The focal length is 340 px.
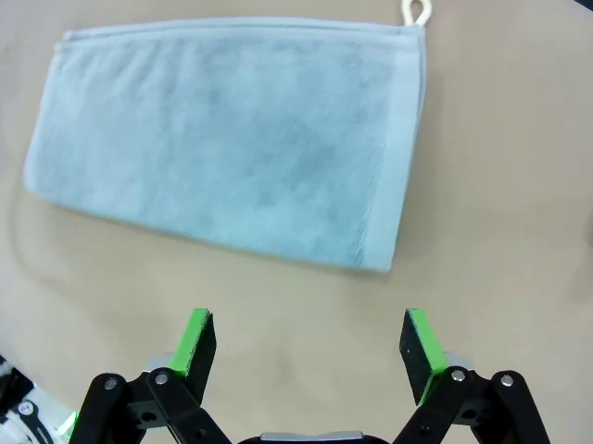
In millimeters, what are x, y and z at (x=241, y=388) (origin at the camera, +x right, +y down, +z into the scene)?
(-52, 148, 285)

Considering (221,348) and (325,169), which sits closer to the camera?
(325,169)

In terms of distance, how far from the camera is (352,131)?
0.714ft

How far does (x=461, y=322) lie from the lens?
0.231 meters

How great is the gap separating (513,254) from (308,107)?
0.184 meters

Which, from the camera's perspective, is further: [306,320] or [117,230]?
[117,230]

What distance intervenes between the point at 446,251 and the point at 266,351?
0.165 metres

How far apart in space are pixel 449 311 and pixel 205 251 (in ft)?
0.644

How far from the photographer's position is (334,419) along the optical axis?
273 millimetres

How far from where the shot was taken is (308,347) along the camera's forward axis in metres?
0.260

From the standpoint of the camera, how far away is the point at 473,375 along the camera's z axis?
91mm

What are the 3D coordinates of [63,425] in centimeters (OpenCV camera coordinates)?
(-50.0, 42.0, 49.8)

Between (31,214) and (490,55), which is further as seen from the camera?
(31,214)

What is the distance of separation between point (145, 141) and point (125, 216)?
0.225 ft

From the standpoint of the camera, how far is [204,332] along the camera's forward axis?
12.3cm

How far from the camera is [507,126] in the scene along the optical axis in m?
0.196

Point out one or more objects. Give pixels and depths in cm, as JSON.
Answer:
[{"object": "towel", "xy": [233, 139], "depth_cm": 23.6}]

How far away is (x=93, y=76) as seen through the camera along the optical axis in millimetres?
250
